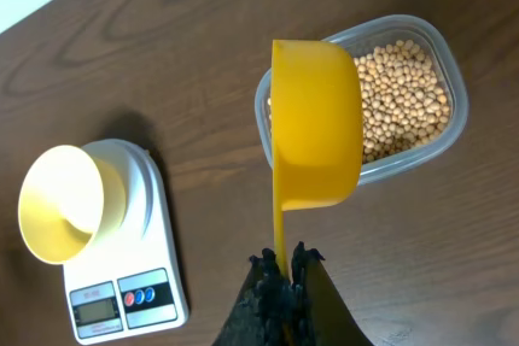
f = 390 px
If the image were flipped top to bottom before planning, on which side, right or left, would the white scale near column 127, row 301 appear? left
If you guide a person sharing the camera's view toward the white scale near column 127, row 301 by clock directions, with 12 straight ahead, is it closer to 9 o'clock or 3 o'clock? 9 o'clock
